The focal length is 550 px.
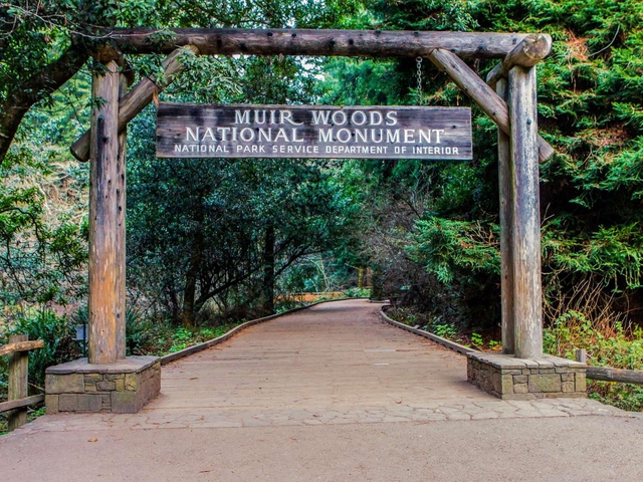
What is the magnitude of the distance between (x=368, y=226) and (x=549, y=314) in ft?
35.9

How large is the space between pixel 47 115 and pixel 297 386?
10.5 meters

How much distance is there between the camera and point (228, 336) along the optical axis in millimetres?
13562

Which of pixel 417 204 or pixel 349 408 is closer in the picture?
pixel 349 408

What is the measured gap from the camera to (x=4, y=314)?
11016mm

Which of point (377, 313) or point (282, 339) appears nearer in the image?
point (282, 339)

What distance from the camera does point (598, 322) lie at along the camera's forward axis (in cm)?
827

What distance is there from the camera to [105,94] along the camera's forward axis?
231 inches

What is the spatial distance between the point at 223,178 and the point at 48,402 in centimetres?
1033

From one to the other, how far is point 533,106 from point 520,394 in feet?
10.6

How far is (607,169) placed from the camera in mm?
8406

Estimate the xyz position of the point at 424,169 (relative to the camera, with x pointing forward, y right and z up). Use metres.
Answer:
(14.75, 2.79, 1.94)

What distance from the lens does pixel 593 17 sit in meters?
9.12

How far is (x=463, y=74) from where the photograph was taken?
20.7 feet

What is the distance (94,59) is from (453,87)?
6640mm

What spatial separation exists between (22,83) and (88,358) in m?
3.02

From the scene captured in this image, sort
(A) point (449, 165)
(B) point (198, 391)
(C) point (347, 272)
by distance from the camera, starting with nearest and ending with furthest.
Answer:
(B) point (198, 391) < (A) point (449, 165) < (C) point (347, 272)

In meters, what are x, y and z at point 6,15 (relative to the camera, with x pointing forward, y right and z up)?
(5.02, -2.90, 2.07)

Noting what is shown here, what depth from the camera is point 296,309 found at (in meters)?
24.2

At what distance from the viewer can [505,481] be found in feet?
11.7

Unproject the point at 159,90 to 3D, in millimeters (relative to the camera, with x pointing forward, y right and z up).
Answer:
(6008, -1788, 1655)

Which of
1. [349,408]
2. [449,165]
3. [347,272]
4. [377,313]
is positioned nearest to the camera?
[349,408]

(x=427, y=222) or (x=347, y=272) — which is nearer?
(x=427, y=222)
